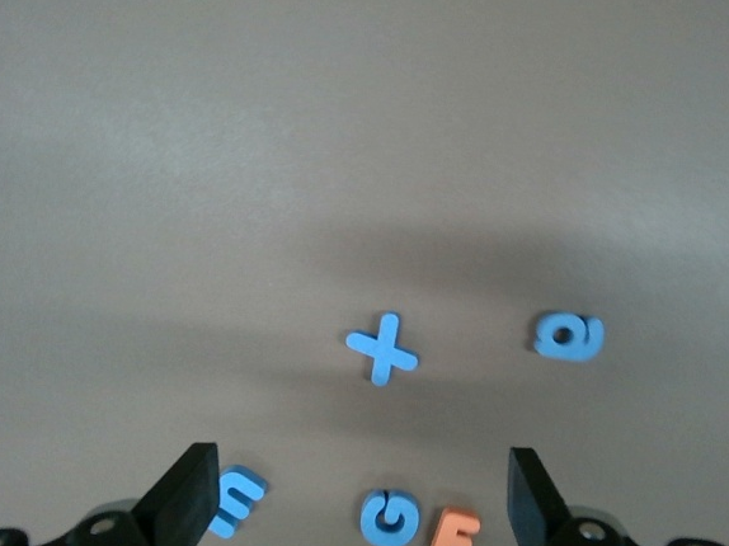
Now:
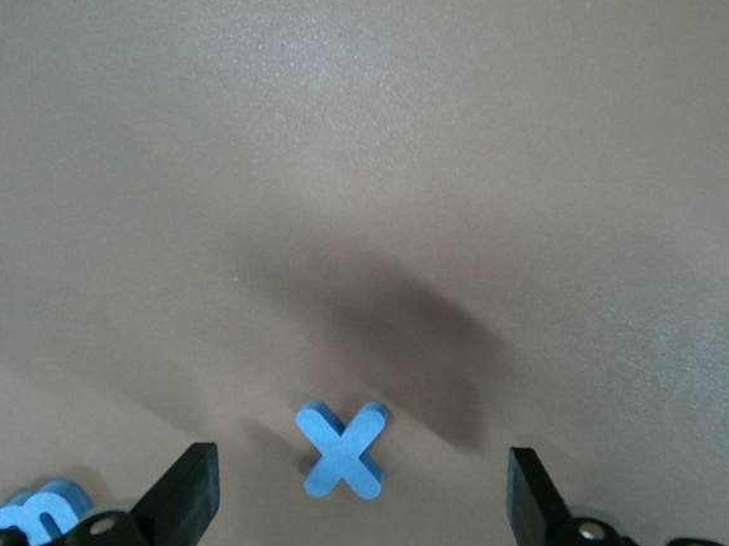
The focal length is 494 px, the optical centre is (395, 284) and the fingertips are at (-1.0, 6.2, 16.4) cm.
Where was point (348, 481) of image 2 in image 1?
[397, 365]
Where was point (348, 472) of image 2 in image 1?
[394, 359]
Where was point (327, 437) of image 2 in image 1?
[370, 345]
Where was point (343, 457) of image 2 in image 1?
[386, 352]
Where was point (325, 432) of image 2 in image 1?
[368, 342]
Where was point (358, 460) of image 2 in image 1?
[394, 348]
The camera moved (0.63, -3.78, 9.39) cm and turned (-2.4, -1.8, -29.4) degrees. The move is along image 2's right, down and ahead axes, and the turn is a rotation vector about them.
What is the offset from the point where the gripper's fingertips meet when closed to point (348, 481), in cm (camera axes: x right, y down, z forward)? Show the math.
Same point in image 1: (397, 365)
Lens distortion: small
Corrected for the turn = (397, 365) rotated by (2.4, 1.8, 29.4) degrees = (377, 339)
Shift in y = 339 - 481 = -142 px
Pixels from centre = 339 - 284 = 55 px
Depth = (focal length · move down - pixels from centre · move ahead) / shift = (494 · (-3.78) - 55 · 9.39) / (-142) = (-1867.32 - 516.45) / (-142) = -2383.77 / (-142) = 16.8 cm
Right of the camera = (x - centre x) · depth / focal length = (348 - 395) · 16.8 / 494 = -1.6 cm
Down from the camera = (y - centre y) · depth / focal length = (481 - 284) · 16.8 / 494 = 6.7 cm
Offset = (right, down, depth) - fingertips = (-1.6, 6.7, 16.8) - (-1.0, 6.2, 16.4) = (-0.6, 0.5, 0.4) cm
Between the fingers? yes
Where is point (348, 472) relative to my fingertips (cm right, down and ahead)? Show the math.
Same point in image 1: (394, 359)
Lens distortion: small
Corrected for the turn = (394, 359) rotated by (2.4, 1.8, 29.4) degrees = (378, 333)
Shift in y = 333 - 472 = -139 px
Pixels from centre = 333 - 284 = 49 px
Depth = (focal length · move down - pixels from centre · move ahead) / shift = (494 · (-3.78) - 49 · 9.39) / (-139) = (-1867.32 - 460.11) / (-139) = -2327.43 / (-139) = 16.7 cm
Right of the camera = (x - centre x) · depth / focal length = (348 - 395) · 16.7 / 494 = -1.6 cm
Down from the camera = (y - centre y) · depth / focal length = (472 - 284) · 16.7 / 494 = 6.4 cm
Offset = (right, down, depth) - fingertips = (-1.6, 6.4, 16.7) - (-1.0, 6.2, 16.4) = (-0.6, 0.2, 0.3) cm
Between the fingers? yes
